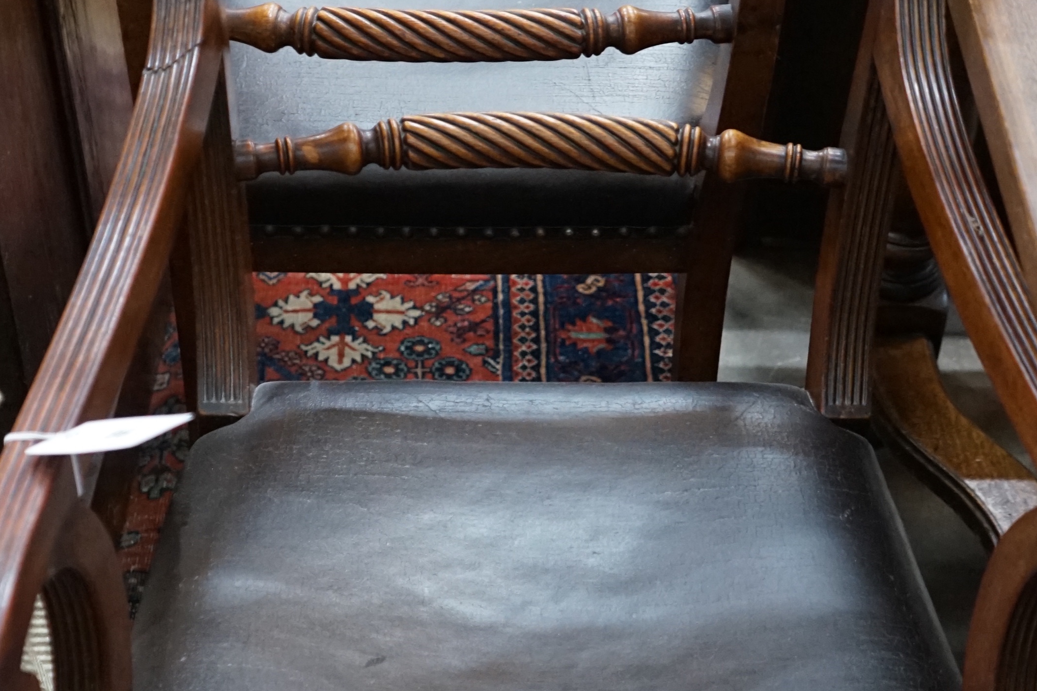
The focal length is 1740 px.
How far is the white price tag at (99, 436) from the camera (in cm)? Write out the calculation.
Opposite edges: (6, 441), (192, 415)
Physical span ≈ 8.4 cm
Span in pixels = sqrt((192 - 6)^2 + (441 - 415)^2) = 188 px
Depth = focal length * physical span / span in pixels = 1740 * 8.4 / 188 = 77.7 cm
